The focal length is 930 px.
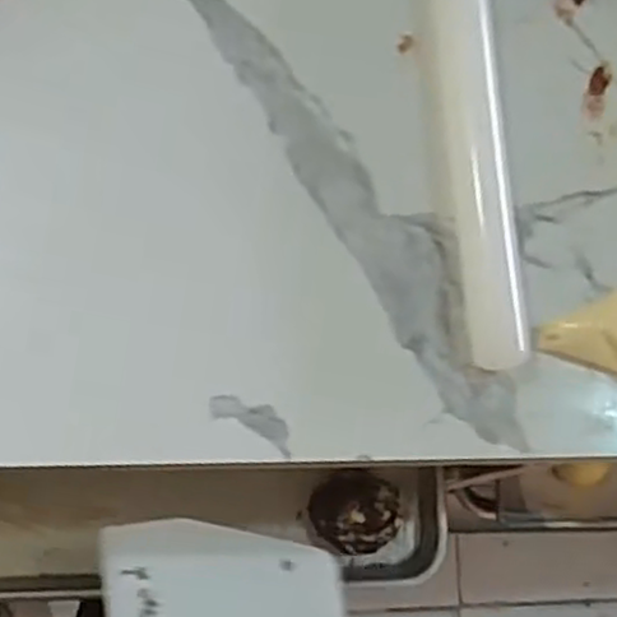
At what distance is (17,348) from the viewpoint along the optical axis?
419 mm

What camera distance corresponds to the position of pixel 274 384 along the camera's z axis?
424 millimetres

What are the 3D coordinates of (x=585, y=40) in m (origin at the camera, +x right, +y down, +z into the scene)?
(0.136, -0.131, 0.474)

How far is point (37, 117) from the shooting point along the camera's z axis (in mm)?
440

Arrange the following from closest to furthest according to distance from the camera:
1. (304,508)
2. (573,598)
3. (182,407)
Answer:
(182,407), (304,508), (573,598)

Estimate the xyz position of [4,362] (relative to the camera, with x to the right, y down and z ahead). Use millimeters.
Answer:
(-138, 25, 417)

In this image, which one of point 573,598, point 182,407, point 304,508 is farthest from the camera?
point 573,598

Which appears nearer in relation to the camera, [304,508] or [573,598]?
[304,508]

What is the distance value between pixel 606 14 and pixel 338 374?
0.225 meters

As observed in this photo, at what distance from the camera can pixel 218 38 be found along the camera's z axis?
46.0cm

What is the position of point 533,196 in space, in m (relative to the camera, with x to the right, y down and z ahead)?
(0.107, -0.052, 0.451)

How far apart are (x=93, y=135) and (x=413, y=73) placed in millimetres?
156

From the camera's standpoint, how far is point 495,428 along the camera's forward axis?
1.400ft

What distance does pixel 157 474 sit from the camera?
2.072 ft

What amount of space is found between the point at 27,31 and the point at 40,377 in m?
0.164

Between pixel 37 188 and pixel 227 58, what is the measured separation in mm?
110

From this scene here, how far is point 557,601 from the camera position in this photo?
4.025ft

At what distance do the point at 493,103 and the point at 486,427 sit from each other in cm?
15.1

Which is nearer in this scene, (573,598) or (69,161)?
(69,161)

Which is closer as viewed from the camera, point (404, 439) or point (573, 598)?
point (404, 439)

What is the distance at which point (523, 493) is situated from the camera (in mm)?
609

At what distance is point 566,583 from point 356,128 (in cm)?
95.7

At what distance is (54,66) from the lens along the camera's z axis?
0.447 m
